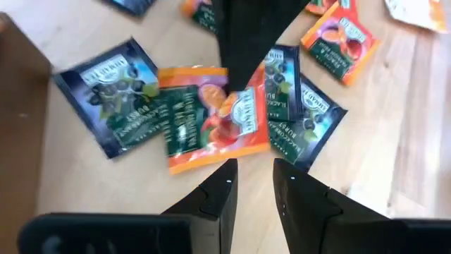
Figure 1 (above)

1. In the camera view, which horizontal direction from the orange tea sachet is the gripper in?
left
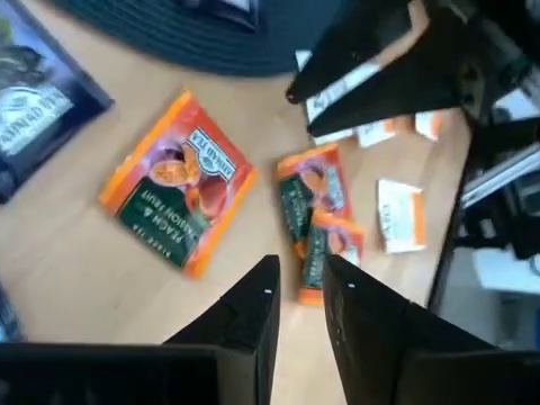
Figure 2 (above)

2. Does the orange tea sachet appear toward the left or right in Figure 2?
left
